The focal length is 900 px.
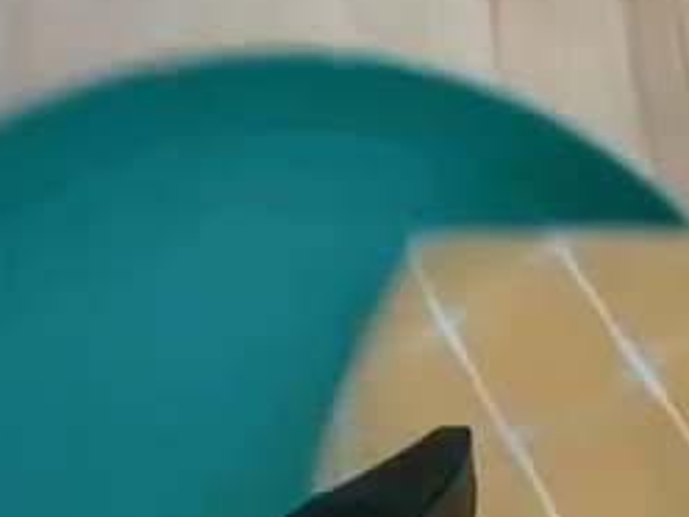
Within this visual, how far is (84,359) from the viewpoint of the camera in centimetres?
25.3

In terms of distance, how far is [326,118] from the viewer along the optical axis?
0.880 ft

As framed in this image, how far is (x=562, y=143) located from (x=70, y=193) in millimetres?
136

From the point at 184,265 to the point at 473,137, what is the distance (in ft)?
0.291

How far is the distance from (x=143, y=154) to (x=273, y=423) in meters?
0.083

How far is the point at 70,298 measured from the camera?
25.6cm

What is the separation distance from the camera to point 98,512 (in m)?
0.242

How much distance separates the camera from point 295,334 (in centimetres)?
25.6

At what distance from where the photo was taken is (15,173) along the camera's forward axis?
0.854ft

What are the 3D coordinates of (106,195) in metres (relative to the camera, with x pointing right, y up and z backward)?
(-0.063, 0.017, -0.263)

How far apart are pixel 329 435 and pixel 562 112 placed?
12.3cm

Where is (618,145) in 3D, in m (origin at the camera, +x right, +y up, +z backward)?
(0.087, 0.036, -0.277)

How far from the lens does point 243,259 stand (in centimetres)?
26.1

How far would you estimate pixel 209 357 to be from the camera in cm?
25.4

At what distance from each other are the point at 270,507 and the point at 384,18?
15.2 centimetres

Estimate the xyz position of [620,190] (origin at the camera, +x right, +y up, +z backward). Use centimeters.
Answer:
(7.8, 1.9, -24.5)

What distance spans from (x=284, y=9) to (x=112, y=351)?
0.377ft

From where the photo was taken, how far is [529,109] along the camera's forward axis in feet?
0.842
